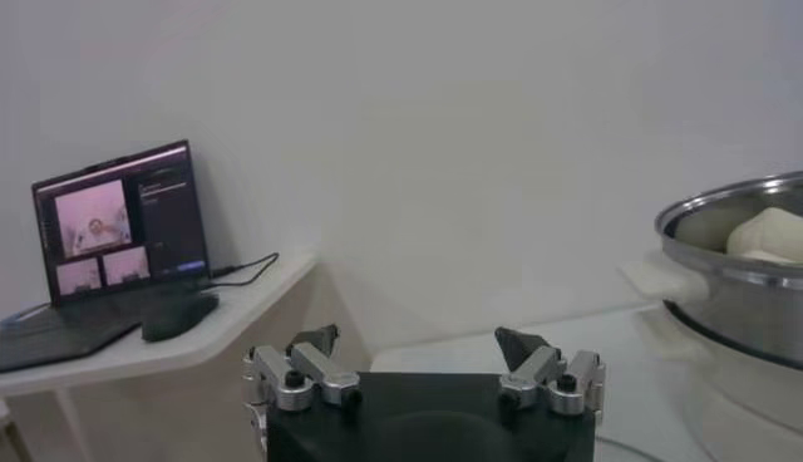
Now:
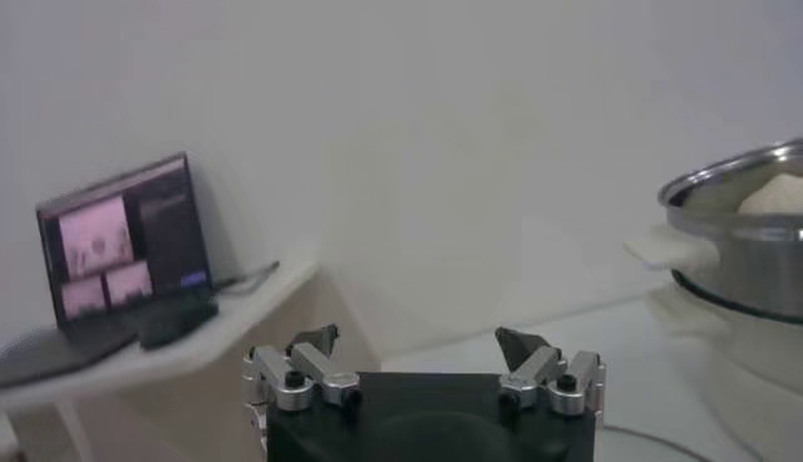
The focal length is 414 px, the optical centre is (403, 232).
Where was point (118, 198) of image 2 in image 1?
[117, 182]
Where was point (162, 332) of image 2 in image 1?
[165, 325]
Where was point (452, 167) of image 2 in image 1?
[454, 170]
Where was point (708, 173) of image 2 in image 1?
[702, 200]
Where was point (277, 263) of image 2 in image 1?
[276, 254]
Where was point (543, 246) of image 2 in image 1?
[538, 253]
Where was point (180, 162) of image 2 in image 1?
[181, 149]
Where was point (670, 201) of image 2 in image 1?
[665, 229]
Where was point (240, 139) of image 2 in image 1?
[243, 129]
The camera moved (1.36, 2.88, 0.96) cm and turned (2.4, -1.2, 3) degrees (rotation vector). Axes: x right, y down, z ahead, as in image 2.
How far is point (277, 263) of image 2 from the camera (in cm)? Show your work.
Same point in image 1: (276, 254)
Lens distortion: small
Corrected for the turn = (276, 254) rotated by (-2.4, 1.2, -3) degrees = (287, 278)
Disparity in y = 278 - 263 = 15 px
Pixels from centre = 278 - 232 = 46 px
Depth = (focal length * move down - pixels from centre * move ahead) / disparity = (414 * 2.88 - 46 * 0.96) / 15 = (1192.32 - 44.16) / 15 = 1148.16 / 15 = 76.5 cm
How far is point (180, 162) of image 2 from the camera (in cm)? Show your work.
Same point in image 1: (181, 149)
Lens distortion: small
Corrected for the turn = (181, 149) rotated by (-2.4, 1.2, -3) degrees = (190, 179)
Disparity in y = 179 - 162 = 17 px
Pixels from centre = 179 - 232 = -53 px
Depth = (focal length * move down - pixels from centre * move ahead) / disparity = (414 * 2.88 - (-53) * 0.96) / 17 = (1192.32 - (-50.88)) / 17 = 1243.2 / 17 = 73.1 cm
